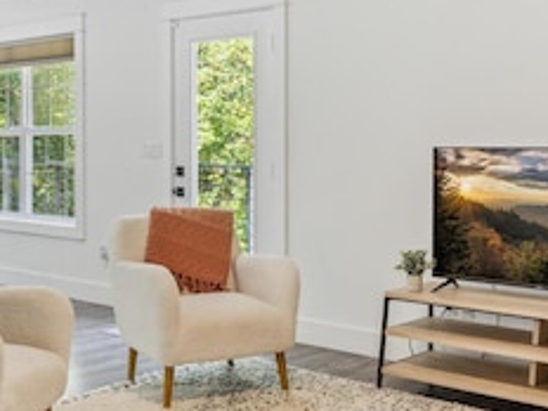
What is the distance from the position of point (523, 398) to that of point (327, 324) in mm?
1549

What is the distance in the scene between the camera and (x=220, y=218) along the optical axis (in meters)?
4.68

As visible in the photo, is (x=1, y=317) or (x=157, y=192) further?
(x=157, y=192)

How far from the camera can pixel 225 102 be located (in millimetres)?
5825

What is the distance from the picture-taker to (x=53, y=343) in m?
3.55

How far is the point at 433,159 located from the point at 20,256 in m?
4.03

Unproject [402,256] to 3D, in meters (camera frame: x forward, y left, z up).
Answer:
(4.50, -0.62, -0.24)

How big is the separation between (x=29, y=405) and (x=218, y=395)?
1259mm

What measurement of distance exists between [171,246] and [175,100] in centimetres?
176

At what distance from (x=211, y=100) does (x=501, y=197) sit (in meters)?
2.28

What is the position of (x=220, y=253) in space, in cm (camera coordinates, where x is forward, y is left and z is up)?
(460, 27, -24)

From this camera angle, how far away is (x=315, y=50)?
208 inches

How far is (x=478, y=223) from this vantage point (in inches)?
172

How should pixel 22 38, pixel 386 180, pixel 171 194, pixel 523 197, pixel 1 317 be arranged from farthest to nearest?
1. pixel 22 38
2. pixel 171 194
3. pixel 386 180
4. pixel 523 197
5. pixel 1 317

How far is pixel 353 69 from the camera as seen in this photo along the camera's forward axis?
16.9 ft

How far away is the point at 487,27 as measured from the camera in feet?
15.1

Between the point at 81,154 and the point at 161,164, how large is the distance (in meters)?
0.91

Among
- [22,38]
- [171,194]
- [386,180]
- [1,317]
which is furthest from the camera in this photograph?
[22,38]

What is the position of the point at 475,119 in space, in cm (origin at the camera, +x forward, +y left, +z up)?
(466, -102, 44)

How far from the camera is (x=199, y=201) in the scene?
6005 mm

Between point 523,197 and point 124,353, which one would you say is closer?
point 523,197

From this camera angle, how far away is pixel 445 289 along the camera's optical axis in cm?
450

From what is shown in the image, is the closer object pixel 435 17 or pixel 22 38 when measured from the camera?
pixel 435 17
